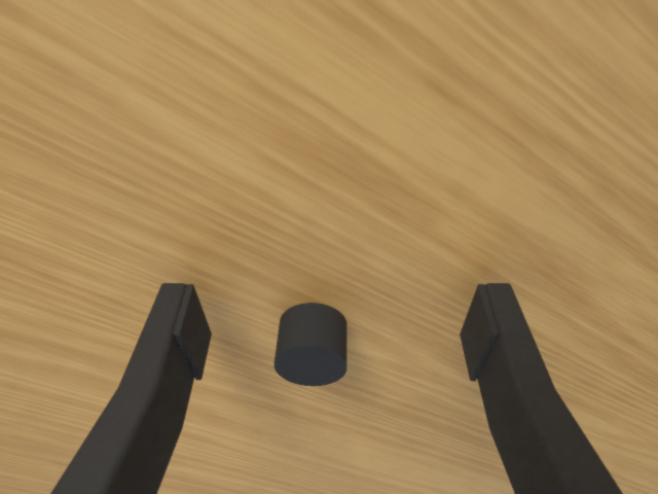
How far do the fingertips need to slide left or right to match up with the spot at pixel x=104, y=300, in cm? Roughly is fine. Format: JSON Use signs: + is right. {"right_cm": -7}
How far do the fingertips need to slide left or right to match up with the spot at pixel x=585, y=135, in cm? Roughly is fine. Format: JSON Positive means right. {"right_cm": 5}
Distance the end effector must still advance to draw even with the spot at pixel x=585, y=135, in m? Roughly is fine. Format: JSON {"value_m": 0.01}
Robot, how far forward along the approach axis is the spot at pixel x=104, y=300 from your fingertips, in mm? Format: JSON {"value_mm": 8}
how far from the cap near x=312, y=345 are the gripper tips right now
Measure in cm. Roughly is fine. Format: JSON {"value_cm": 1}
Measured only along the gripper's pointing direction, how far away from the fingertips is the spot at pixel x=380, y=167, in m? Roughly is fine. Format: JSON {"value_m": 0.01}
